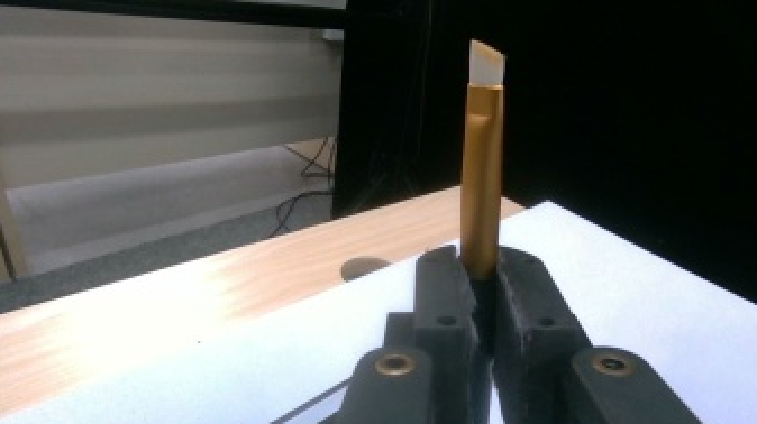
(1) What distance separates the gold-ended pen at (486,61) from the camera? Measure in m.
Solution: 0.093m
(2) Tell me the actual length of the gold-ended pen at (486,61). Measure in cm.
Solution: 4.6cm
